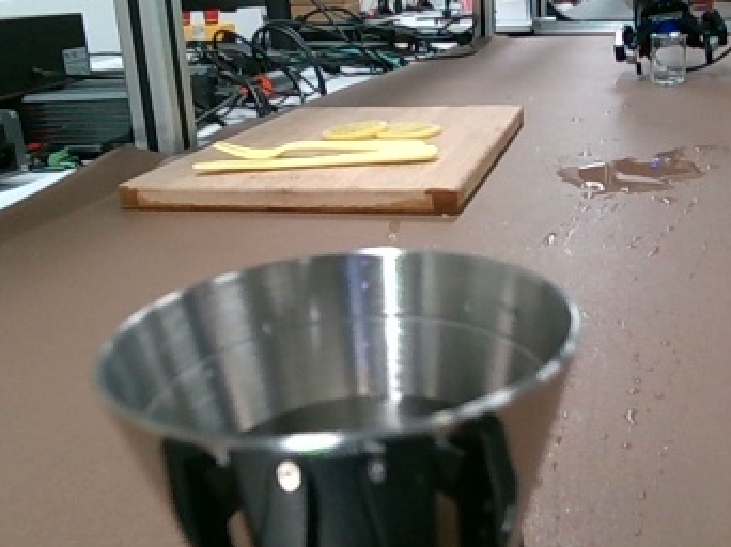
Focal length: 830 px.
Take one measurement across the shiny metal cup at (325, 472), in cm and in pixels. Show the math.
Actual size ≈ 4.0 cm
Opposite edges: (113, 411), (518, 529)
Size in the image = √((518 − 113)² + (529 − 411)²) = 422 px
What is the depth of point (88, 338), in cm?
36.4
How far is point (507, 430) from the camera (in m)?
0.074
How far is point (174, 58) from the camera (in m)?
0.690
